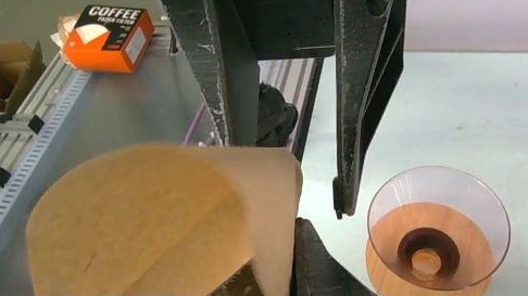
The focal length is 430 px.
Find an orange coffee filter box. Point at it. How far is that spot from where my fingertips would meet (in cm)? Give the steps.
Where the fingertips would meet: at (293, 228), depth: about 14.9 cm
Orange coffee filter box: at (110, 37), depth: about 83.8 cm
Ahead = object depth - fingertip depth = 83.8 - 14.9 = 68.9 cm
Right of the fingertips: about -37.0 cm
Down from the fingertips: about -30.1 cm
Straight-line distance = sqrt(ahead^2 + right^2 + down^2) = sqrt(68.9^2 + (-37.0)^2 + (-30.1)^2) = 83.8 cm
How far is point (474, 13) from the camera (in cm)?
75.2
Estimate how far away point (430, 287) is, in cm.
38.3
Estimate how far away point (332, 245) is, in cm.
58.6
